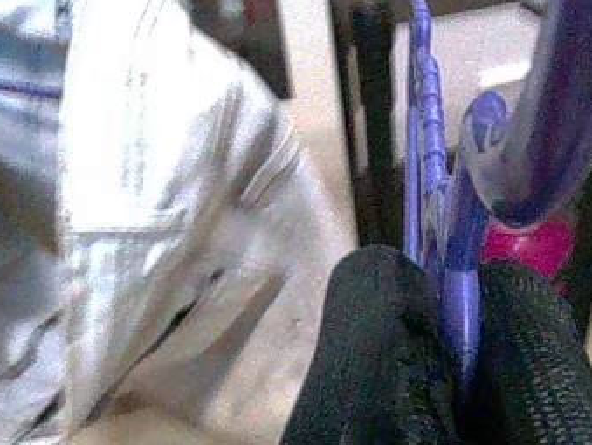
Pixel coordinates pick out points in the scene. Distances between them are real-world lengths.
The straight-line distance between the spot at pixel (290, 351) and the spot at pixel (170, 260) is 5.3 inches.
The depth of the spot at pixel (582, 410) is 2.4 inches.
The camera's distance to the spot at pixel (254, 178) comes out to 14.2 inches.
